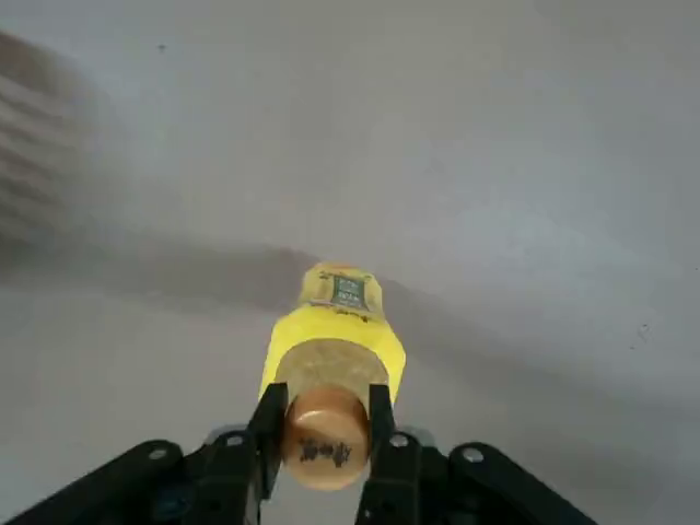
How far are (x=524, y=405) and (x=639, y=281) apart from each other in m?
0.181

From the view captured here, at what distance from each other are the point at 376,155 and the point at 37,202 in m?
0.314

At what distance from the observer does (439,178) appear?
1.357 ft

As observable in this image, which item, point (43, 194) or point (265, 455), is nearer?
point (265, 455)

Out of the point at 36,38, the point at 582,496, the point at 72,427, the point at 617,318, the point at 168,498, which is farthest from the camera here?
the point at 582,496

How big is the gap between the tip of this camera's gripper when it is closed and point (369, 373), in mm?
21

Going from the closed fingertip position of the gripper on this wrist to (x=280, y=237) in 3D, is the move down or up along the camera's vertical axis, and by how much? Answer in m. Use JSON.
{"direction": "up", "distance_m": 0.080}

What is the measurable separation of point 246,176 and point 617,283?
39.9 cm

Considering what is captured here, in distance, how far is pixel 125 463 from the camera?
100mm

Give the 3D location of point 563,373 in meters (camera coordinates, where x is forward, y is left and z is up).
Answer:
(0.459, -0.231, -0.114)

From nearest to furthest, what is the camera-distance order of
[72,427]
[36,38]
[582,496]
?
[36,38]
[72,427]
[582,496]

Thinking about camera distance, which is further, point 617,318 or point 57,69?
point 617,318

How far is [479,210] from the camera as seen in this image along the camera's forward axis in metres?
0.422

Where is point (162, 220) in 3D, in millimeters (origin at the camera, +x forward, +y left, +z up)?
(395, 177, 45)

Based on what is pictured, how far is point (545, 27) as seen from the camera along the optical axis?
1.316ft

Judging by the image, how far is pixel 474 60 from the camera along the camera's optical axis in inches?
15.74

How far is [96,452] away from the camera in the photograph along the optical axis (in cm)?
42.1

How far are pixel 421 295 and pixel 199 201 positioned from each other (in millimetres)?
233

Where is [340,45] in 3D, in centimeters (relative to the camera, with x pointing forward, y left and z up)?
(38.7, 1.0, 20.5)

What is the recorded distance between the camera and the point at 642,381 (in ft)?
1.542

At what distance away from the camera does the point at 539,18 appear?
0.399 meters

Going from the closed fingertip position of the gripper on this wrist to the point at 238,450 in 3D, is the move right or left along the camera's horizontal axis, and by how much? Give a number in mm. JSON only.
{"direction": "left", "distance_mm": 20}

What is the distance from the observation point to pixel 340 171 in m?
0.404

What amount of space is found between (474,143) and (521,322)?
190mm

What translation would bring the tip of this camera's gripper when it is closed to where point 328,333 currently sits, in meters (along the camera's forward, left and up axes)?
(0.023, 0.001, 0.023)

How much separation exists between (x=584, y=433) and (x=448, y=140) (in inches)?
14.08

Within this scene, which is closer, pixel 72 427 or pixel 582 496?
pixel 72 427
